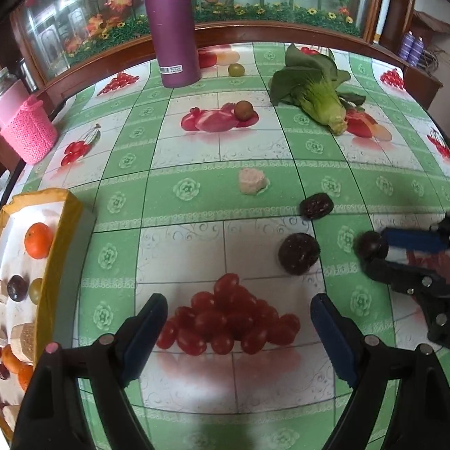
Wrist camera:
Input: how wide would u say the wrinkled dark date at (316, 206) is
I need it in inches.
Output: About 0.7 in.
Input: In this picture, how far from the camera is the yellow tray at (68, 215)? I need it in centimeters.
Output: Roughly 12.6 cm.
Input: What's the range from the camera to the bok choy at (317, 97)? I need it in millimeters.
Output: About 181 mm from the camera.
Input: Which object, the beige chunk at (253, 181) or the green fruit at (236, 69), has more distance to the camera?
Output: The green fruit, I'd say.
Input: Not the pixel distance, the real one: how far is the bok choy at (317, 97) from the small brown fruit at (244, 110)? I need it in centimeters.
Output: I get 8.3 cm.
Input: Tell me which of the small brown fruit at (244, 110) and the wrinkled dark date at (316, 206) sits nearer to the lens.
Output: The wrinkled dark date is the nearer one.
